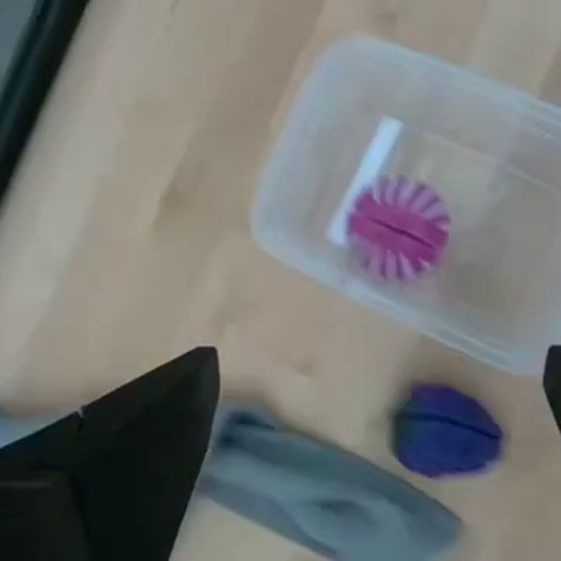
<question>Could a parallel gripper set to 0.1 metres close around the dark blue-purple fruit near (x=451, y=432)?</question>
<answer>Yep</answer>
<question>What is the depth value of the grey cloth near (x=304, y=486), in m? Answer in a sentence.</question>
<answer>Seen from the camera, the grey cloth near (x=304, y=486) lies at a depth of 0.279 metres.</answer>
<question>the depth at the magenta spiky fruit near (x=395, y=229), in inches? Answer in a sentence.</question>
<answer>In camera coordinates, the magenta spiky fruit near (x=395, y=229) has a depth of 10.7 inches.</answer>
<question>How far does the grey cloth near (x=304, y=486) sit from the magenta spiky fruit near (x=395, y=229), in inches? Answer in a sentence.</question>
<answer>The actual distance between the magenta spiky fruit near (x=395, y=229) and the grey cloth near (x=304, y=486) is close to 5.9 inches.</answer>
